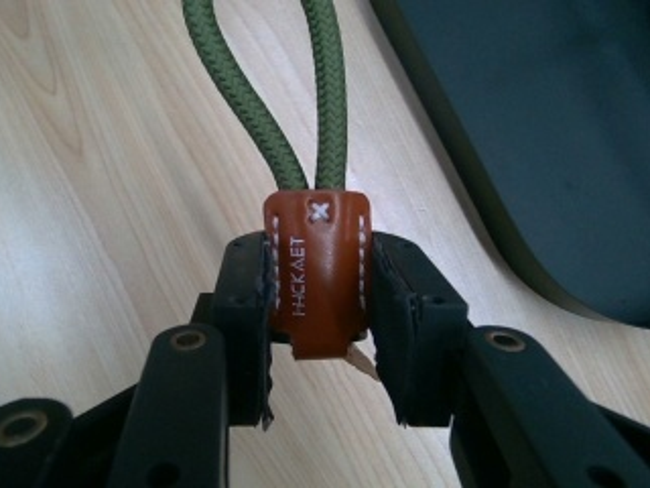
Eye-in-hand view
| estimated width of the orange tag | 0.018 metres |
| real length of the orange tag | 0.032 metres |
